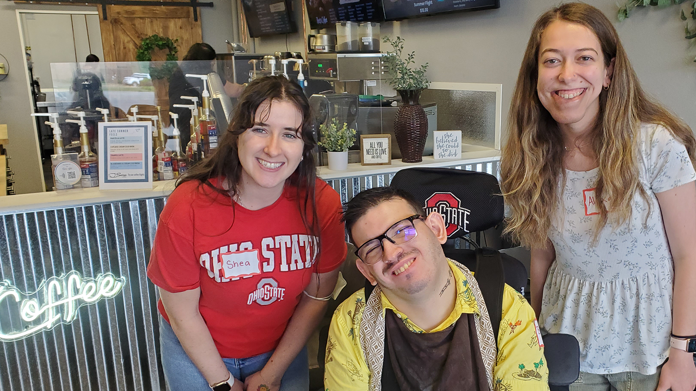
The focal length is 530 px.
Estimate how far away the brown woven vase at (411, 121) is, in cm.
250.8
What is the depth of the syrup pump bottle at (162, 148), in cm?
225.0
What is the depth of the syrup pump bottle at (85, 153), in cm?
214.3
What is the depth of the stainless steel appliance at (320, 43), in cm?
367.4
